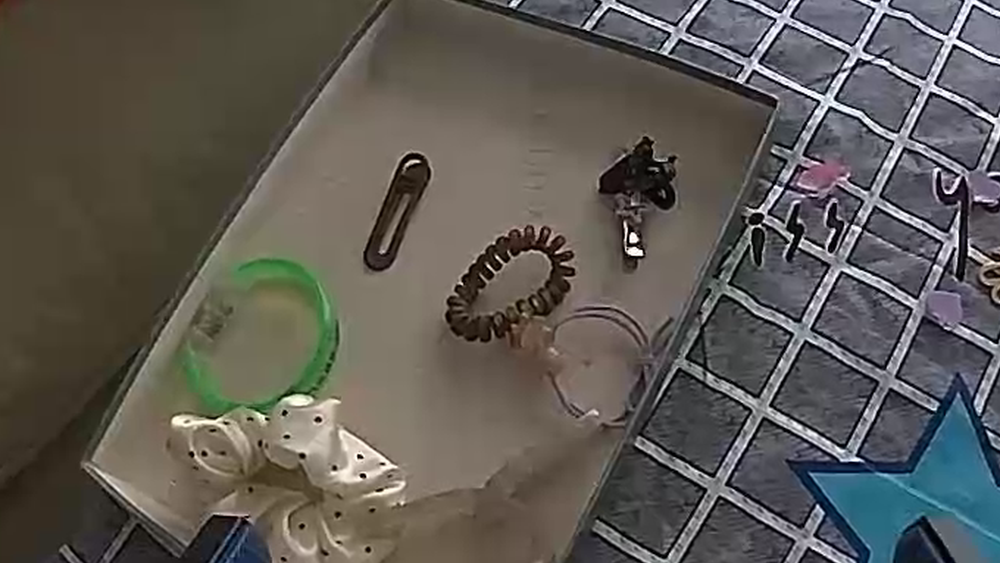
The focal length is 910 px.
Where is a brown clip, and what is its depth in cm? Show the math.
Position in the image: (409, 180)
Edge pixels: (370, 269), (421, 156)
Size in pixels = sqrt((421 - 370)^2 + (269 - 156)^2) = 124 px
Physical size ≈ 6.2 cm
Depth = focal length * physical size / size in pixels = 910 * 6.2 / 124 = 45.5 cm
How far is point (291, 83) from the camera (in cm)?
61.6
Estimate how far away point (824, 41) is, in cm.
45.8
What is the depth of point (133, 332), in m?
0.61
